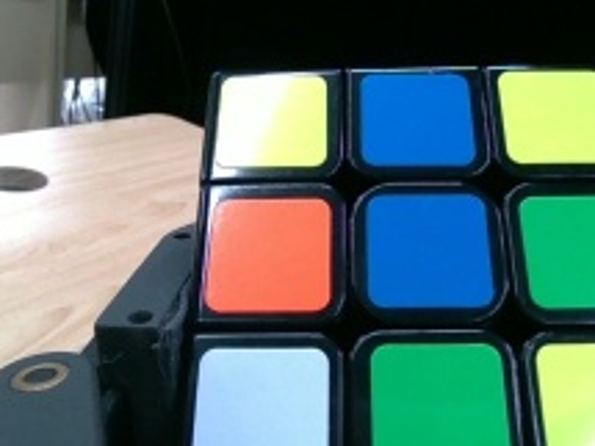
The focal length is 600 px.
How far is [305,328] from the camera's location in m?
0.083

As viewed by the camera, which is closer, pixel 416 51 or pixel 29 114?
pixel 416 51

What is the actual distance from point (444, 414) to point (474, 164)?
36mm

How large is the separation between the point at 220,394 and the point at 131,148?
0.535m

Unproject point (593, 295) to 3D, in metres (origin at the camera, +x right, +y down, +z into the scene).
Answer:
(0.041, 0.010, 0.079)

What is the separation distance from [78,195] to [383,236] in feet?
1.401

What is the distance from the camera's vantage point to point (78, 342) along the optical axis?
0.316 metres

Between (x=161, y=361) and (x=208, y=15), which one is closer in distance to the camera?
(x=161, y=361)

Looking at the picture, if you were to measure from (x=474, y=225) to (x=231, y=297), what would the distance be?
36 millimetres

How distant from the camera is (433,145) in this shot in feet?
0.294

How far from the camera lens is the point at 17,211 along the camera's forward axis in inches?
16.91

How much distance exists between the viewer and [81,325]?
329 millimetres

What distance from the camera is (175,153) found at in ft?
1.950

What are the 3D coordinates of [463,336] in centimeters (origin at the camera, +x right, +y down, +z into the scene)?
(2.2, 1.5, 7.8)

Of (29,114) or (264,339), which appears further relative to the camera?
(29,114)

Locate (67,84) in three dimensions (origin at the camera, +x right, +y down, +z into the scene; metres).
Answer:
(-0.680, -0.410, 1.855)

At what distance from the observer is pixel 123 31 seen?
1433mm

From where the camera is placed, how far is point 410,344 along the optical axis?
0.259ft

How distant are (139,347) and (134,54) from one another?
1.484 metres

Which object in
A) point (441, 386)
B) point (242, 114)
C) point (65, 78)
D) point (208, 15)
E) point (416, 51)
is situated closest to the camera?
point (441, 386)

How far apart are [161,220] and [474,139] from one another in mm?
394

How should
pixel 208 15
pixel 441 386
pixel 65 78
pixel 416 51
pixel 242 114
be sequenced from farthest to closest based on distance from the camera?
pixel 65 78, pixel 208 15, pixel 416 51, pixel 242 114, pixel 441 386

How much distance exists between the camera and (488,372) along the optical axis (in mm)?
76
